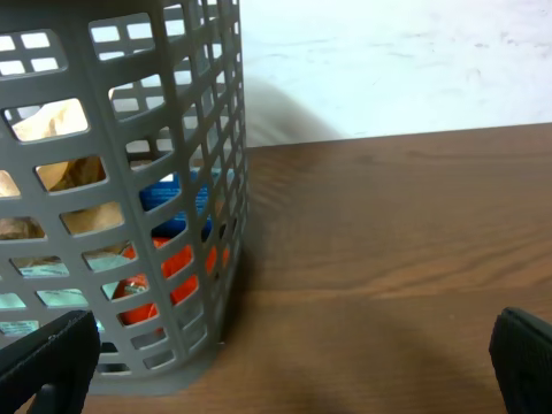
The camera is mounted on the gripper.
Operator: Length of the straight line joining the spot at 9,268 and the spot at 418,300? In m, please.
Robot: 0.286 m.
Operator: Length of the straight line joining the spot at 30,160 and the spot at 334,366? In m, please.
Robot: 0.232 m.
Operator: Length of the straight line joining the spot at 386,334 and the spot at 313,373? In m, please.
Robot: 0.067 m.
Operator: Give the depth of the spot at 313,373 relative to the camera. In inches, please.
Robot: 10.7 in.
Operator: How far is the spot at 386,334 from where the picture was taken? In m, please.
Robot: 0.292 m.
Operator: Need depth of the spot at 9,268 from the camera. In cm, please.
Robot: 17.7 cm.
